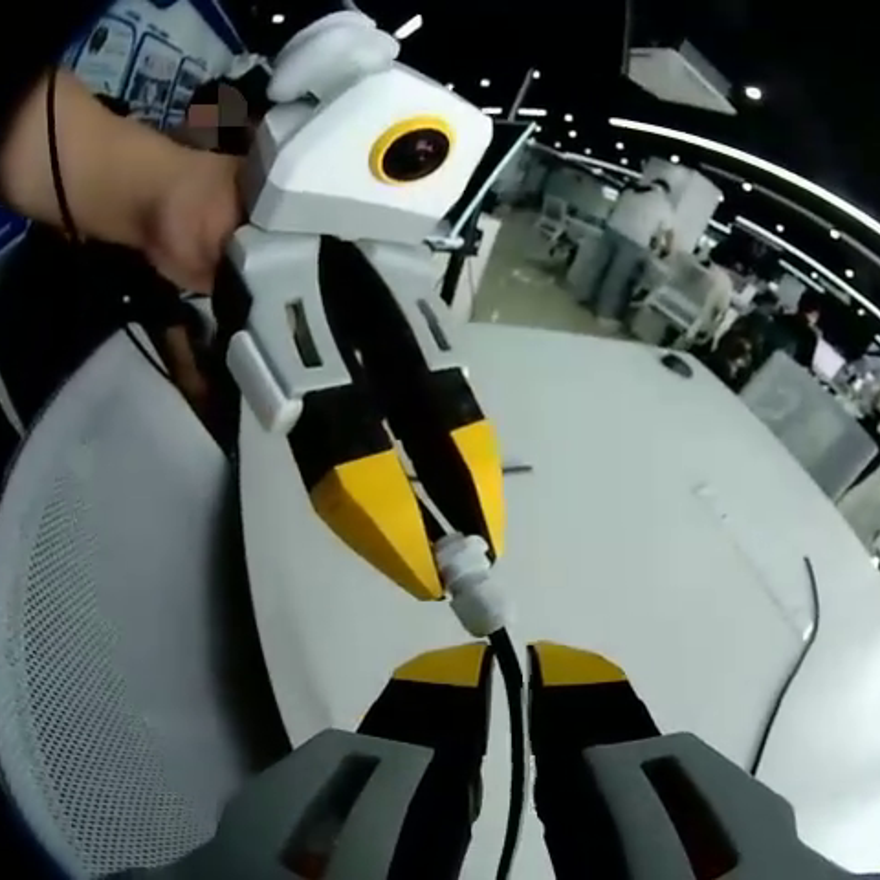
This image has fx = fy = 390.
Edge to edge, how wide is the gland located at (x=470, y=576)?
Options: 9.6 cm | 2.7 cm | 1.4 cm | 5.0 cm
1.4 cm
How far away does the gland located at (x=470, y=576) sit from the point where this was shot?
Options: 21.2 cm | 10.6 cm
10.6 cm
